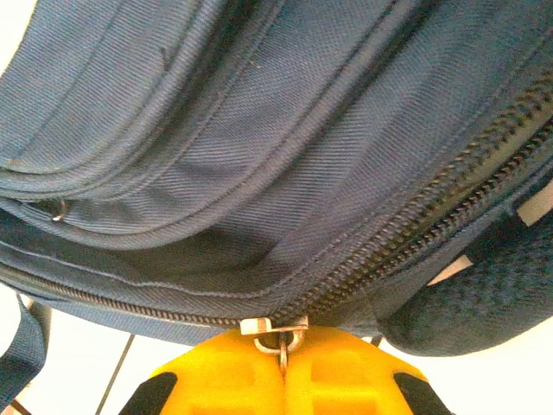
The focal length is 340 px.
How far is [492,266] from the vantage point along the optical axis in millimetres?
98

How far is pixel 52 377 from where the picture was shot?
0.558 feet

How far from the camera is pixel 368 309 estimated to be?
0.100 meters

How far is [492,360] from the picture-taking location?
4.75 inches

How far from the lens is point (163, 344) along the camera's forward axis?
6.15 inches

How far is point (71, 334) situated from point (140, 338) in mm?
42

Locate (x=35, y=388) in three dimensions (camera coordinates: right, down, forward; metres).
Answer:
(-0.122, 0.090, 0.172)

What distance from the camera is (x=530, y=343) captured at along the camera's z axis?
0.118 m

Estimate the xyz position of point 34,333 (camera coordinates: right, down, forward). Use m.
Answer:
(-0.124, 0.063, 0.174)

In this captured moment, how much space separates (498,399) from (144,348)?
14.5 cm

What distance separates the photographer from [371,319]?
4.07 inches

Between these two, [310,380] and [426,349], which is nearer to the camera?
[310,380]

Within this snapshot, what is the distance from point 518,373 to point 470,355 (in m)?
0.015

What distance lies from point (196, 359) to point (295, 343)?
21 mm

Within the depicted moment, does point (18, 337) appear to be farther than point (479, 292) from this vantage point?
Yes

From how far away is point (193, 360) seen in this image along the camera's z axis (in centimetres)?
6.8

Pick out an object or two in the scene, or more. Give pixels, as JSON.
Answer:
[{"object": "main zipper", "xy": [416, 233]}]
